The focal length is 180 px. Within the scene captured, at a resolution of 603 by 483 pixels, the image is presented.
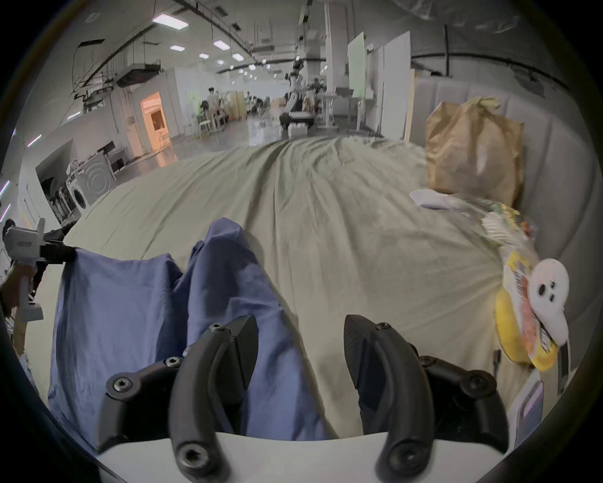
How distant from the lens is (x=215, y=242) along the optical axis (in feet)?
0.620

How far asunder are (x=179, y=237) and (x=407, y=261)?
0.364 metres

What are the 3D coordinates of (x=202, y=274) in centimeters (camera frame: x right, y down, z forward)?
(-10.1, 3.3, 16.2)

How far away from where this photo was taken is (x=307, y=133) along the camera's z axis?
2771 millimetres

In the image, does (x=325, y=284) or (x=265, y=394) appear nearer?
(x=265, y=394)

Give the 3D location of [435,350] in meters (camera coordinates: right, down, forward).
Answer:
(0.139, 0.113, 0.128)

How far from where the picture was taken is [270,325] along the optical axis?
0.492 feet

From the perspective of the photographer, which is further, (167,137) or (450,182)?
(167,137)

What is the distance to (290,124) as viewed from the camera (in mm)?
2849

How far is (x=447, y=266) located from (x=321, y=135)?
310.6cm

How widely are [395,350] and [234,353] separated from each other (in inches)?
3.00

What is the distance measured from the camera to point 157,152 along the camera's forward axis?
13.207ft

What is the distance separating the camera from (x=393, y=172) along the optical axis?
0.399 metres

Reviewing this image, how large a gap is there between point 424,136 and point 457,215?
0.534m

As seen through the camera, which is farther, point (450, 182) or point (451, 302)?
point (450, 182)

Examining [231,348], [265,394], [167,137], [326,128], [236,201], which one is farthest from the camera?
[167,137]

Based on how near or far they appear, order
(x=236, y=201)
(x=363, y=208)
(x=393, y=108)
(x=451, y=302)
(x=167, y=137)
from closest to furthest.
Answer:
(x=451, y=302) < (x=363, y=208) < (x=236, y=201) < (x=393, y=108) < (x=167, y=137)

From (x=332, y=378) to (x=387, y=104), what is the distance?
3.285m

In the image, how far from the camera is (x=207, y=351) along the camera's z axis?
0.203 feet

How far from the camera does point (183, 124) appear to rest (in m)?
4.356

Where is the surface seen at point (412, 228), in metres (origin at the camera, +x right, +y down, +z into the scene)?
(0.178, -0.021, 0.253)

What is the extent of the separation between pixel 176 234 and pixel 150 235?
0.078 metres

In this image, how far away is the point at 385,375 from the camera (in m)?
0.054
